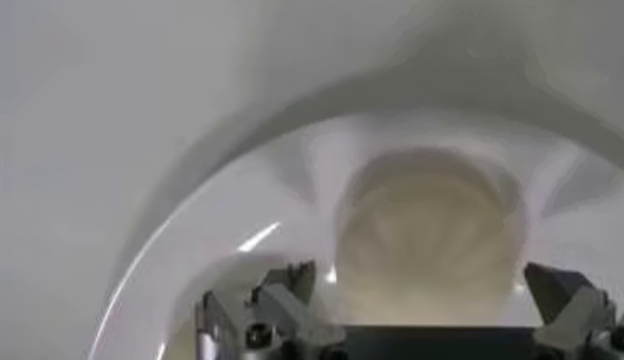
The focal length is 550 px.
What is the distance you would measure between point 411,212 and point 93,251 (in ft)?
0.541

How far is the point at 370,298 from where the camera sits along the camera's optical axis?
0.869 feet

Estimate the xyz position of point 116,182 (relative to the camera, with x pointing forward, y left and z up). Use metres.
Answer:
(0.295, 0.096, -0.001)

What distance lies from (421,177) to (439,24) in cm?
7.6

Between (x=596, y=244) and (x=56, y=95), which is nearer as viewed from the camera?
(x=596, y=244)

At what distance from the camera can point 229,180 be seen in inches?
10.05

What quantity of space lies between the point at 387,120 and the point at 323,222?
0.058 m

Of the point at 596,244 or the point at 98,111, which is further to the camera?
the point at 98,111

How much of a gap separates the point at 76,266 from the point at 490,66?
231 mm

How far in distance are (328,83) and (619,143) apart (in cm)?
14.4

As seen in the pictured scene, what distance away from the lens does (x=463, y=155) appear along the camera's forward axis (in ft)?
0.789

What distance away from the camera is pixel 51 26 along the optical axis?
0.971 feet

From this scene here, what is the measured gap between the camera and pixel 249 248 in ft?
0.877

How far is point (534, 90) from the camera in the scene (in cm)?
25.1

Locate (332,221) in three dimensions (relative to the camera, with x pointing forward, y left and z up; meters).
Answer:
(0.262, -0.010, -0.019)

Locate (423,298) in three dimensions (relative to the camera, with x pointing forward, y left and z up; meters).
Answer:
(0.254, -0.052, -0.055)

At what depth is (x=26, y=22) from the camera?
0.979 feet

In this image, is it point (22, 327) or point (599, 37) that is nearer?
point (599, 37)

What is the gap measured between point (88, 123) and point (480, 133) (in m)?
0.195

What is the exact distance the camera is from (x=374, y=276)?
0.837ft

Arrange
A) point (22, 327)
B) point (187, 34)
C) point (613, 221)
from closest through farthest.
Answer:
1. point (613, 221)
2. point (187, 34)
3. point (22, 327)

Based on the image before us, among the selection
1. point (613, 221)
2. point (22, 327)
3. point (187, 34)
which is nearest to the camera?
point (613, 221)

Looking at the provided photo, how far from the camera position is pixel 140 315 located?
27.2cm
